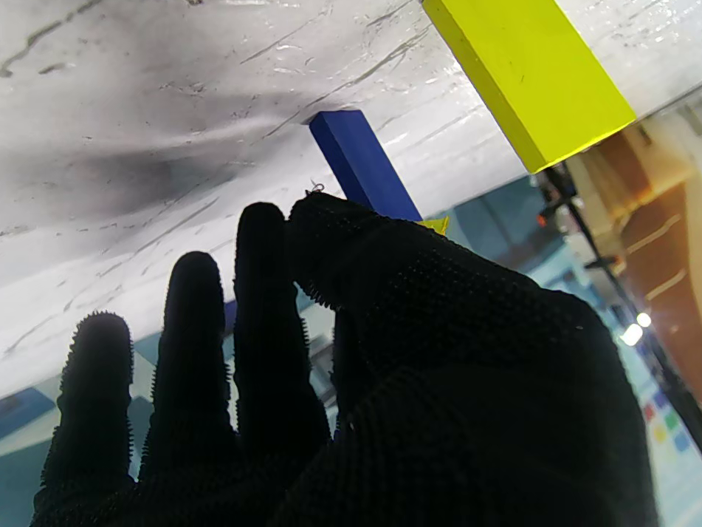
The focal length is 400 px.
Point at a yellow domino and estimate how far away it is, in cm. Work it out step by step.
Location: (556, 103)
Endpoints: (478, 91), (574, 29)
Size in pixels = √((574 − 478)² + (91 − 29)²) = 114 px
True size ≈ 2.2 cm
Distance from the camera = focal length × true size / size in pixels = 400 × 2.2 / 114 = 7.7 cm
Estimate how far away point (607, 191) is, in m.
1.077
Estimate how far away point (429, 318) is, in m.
0.061
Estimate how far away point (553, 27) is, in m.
0.078
